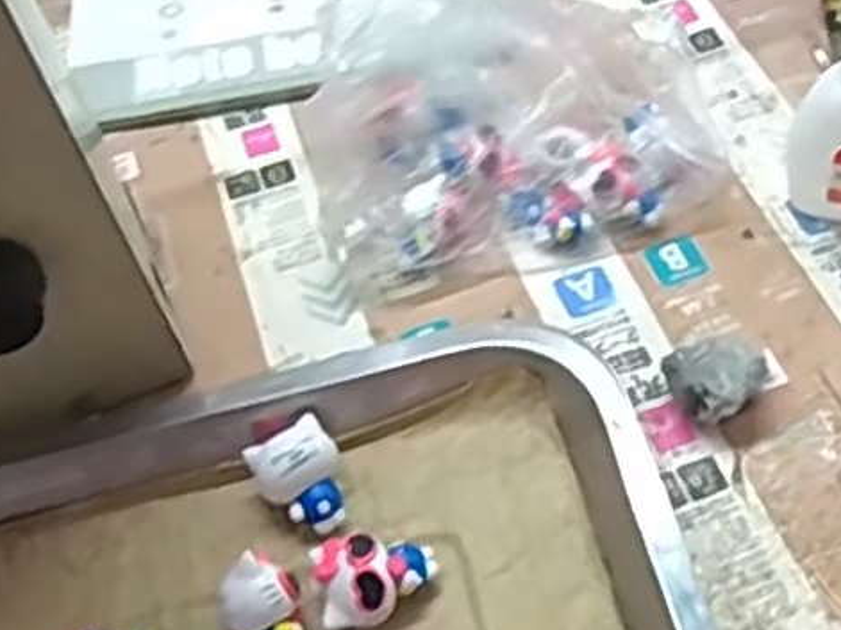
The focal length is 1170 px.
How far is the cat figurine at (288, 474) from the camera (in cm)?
36.4
